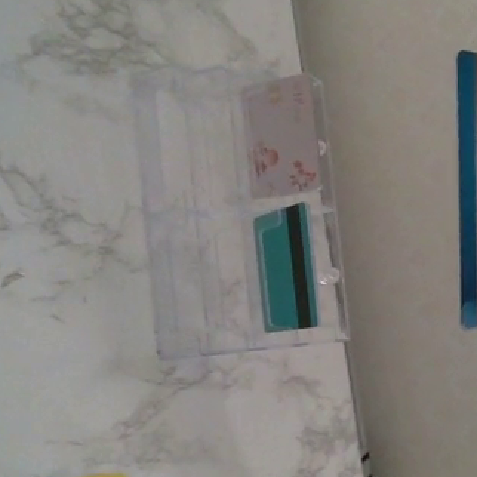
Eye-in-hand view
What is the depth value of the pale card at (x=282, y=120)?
~0.423 meters
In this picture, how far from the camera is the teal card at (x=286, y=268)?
~0.405 meters
